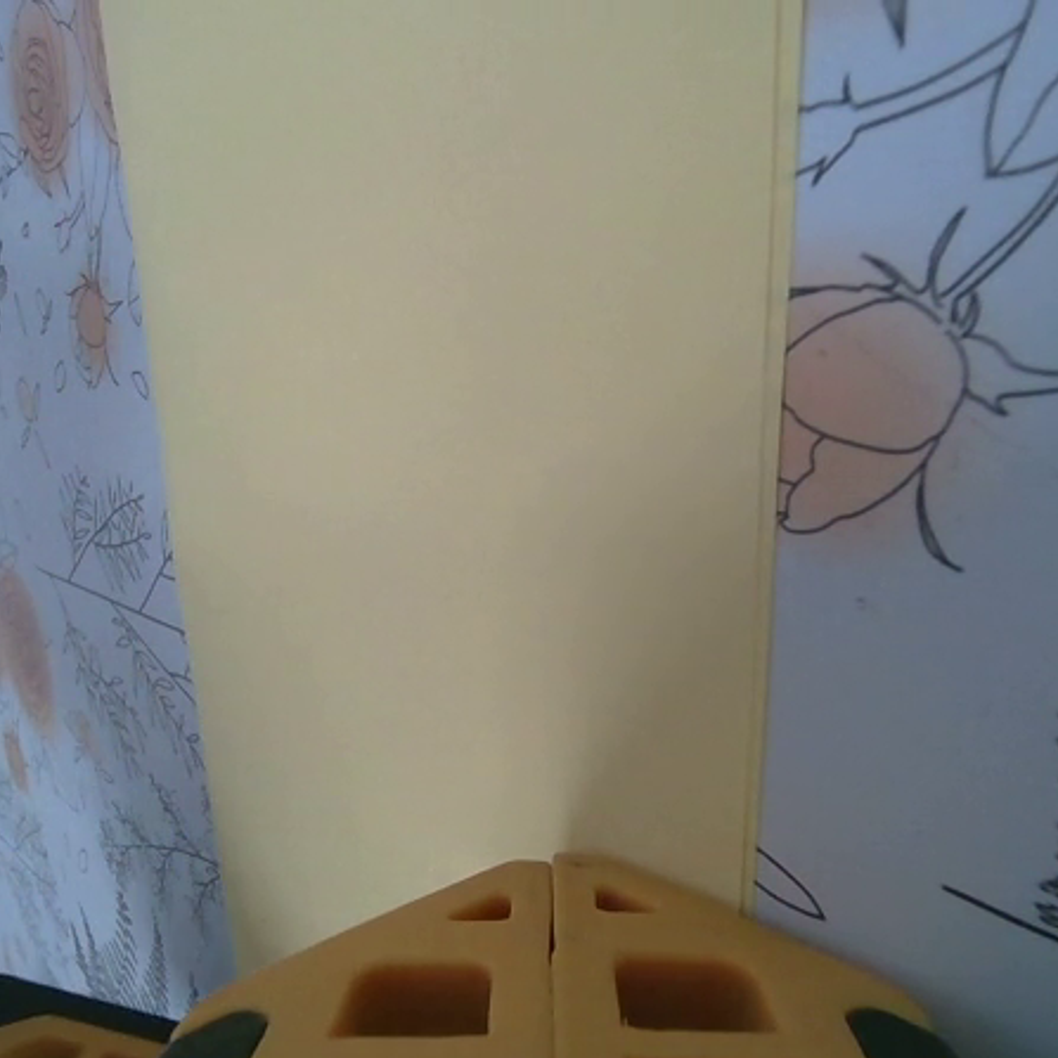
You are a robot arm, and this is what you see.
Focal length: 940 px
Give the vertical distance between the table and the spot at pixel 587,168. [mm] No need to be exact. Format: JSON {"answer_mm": 0}
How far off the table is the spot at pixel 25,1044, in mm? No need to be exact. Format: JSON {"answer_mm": 36}
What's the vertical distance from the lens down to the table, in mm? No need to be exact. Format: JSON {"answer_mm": 58}
